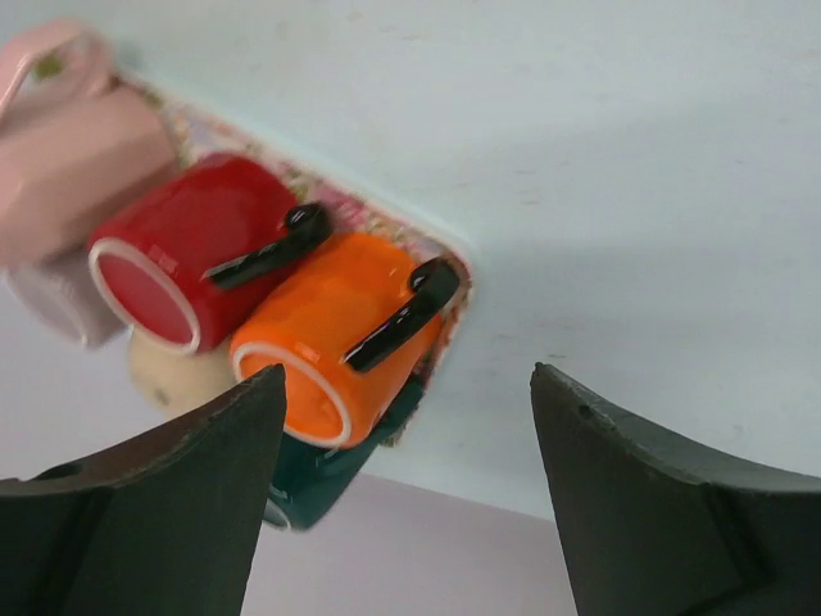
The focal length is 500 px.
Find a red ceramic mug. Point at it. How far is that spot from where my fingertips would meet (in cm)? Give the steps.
Where the fingertips would meet: at (408, 371), depth ≈ 14.9 cm
Red ceramic mug: at (193, 238), depth ≈ 23.7 cm
Forward = object depth - fingertip depth = 23.7 - 14.9 = 8.8 cm
Right of the fingertips ≈ -10.3 cm
Down from the fingertips ≈ -5.3 cm
Total distance = sqrt(forward^2 + right^2 + down^2) = sqrt(8.8^2 + (-10.3)^2 + (-5.3)^2) = 14.5 cm
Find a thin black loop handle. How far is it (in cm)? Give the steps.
Pixel: (391, 321)
Opposite edges: (361, 371), (448, 265)
Apparent size = sqrt((448 - 361)^2 + (371 - 265)^2) = 137 px
True size ≈ 6.6 cm
Depth = focal length * true size / apparent size = 500 * 6.6 / 137 = 24.1 cm
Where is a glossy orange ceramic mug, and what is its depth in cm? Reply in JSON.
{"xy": [308, 340], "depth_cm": 22.3}
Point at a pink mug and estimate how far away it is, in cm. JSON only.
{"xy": [77, 154], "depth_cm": 26.5}
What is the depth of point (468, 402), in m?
0.332
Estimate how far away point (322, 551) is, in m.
0.499
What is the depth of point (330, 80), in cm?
22.7
